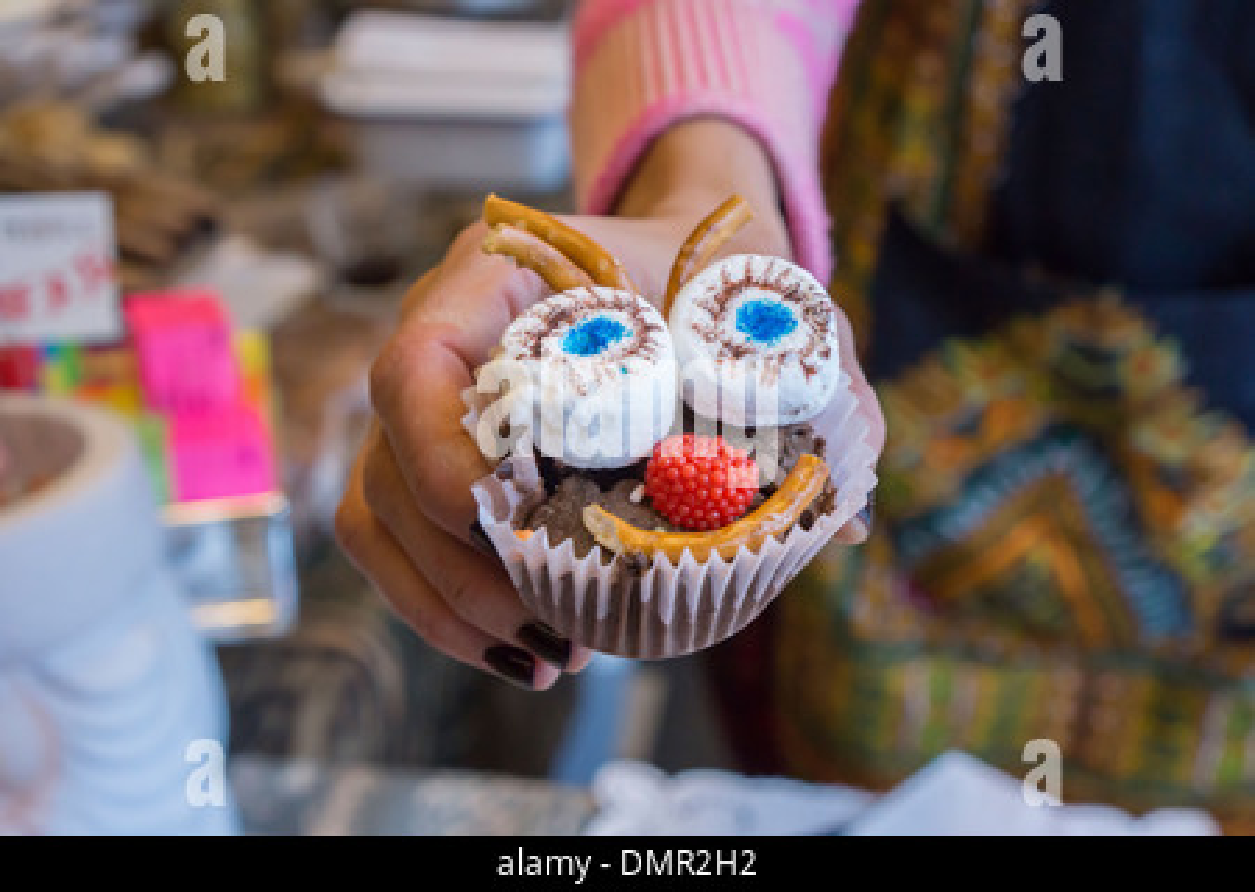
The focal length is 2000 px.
<question>Depth estimate for the decorated cupcake located at column 662, row 439, please. In inches, please. Answer in JSON.</question>
<answer>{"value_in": 14.8}</answer>
<question>Tell me the width of the decorated cupcake located at column 662, row 439 in the real world. In inches, please. Answer in JSON.</question>
<answer>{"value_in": 2.8}</answer>
<question>Set the gripper width for the white paper cup: how wide is it? In inches, please. Answer in JSON.</question>
<answer>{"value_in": 2.6}</answer>
